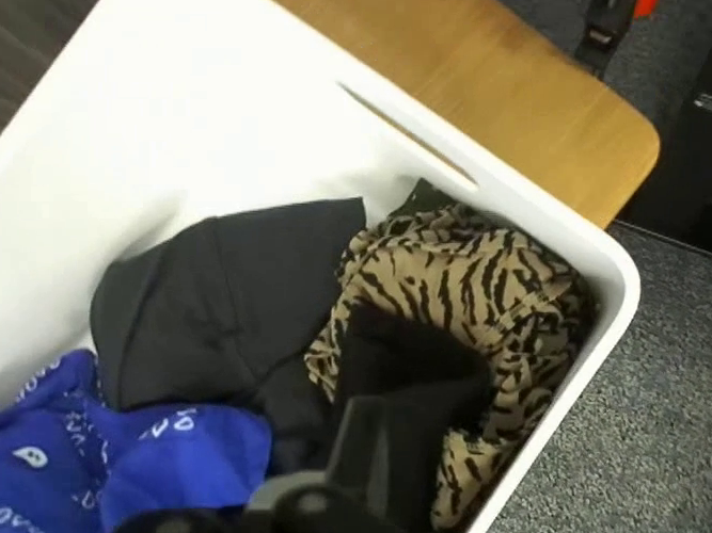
tiger-striped cloth pixel	446,280
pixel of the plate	Not in the image
pixel of the basket	179,68
point 588,529 distance from lens (m)	1.107
